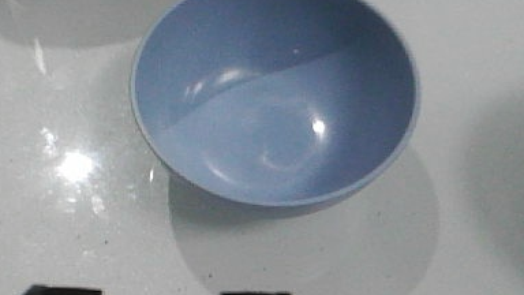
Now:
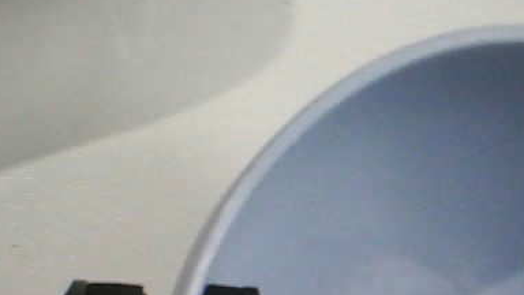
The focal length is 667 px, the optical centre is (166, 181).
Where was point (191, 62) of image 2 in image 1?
out of view
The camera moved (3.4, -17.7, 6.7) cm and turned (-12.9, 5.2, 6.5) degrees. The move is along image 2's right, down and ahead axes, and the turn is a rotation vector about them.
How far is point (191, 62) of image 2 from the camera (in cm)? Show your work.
In image 1: out of view, so can't triangulate
Estimated depth ≈ 31.6 cm
